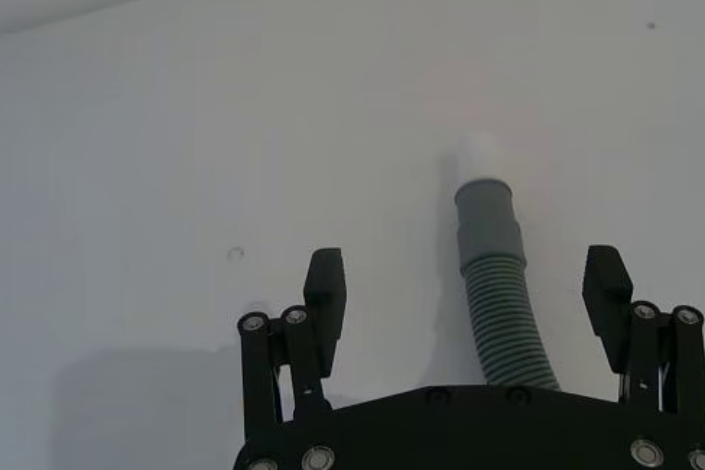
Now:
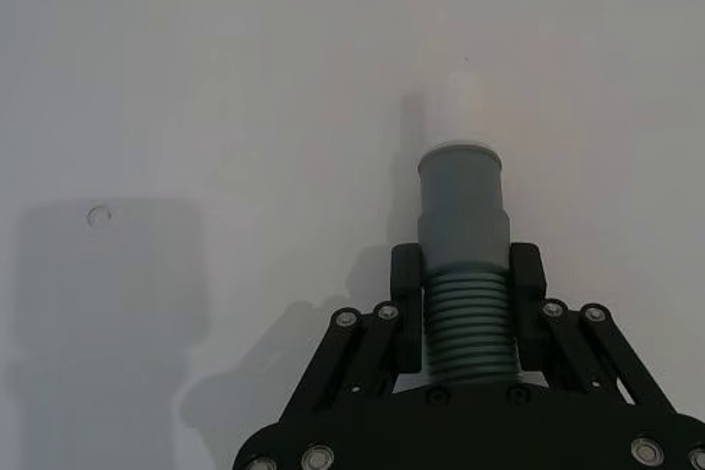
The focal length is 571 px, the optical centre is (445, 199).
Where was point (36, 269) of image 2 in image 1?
[198, 292]
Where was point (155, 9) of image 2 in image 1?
[259, 115]
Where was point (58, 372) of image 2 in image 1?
[219, 358]
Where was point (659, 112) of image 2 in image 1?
[624, 151]
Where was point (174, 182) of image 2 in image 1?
[284, 229]
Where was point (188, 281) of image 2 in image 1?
[301, 292]
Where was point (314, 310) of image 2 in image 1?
[389, 306]
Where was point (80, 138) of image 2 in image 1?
[217, 204]
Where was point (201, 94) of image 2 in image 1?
[297, 169]
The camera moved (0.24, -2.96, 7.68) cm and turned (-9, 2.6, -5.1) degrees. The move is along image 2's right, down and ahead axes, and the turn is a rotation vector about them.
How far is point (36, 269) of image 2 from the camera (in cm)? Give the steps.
In image 1: (198, 292)
Lens distortion: small
Corrected for the turn = (198, 292) rotated by (9, -2.6, 5.1) degrees = (166, 179)
Shift in x = 166 − 36 = 130 px
Pixels from centre = 166 − 445 = -279 px
Depth = (focal length × move right − pixels from centre × move ahead) ÷ shift = (571 × 0.24 − (-279) × 7.68) ÷ 130 = (137.04 − (-2142.72)) ÷ 130 = 2279.76 ÷ 130 = 17.5 cm
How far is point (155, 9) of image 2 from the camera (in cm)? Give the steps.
In image 1: (259, 115)
Lens distortion: small
Corrected for the turn = (259, 115) rotated by (9, -2.6, 5.1) degrees = (235, 0)
Shift in x = 235 − 155 = 80 px
Pixels from centre = 235 − 445 = -210 px
Depth = (focal length × move right − pixels from centre × move ahead) ÷ shift = (571 × 0.24 − (-210) × 7.68) ÷ 80 = (137.04 − (-1612.8)) ÷ 80 = 1749.84 ÷ 80 = 21.9 cm
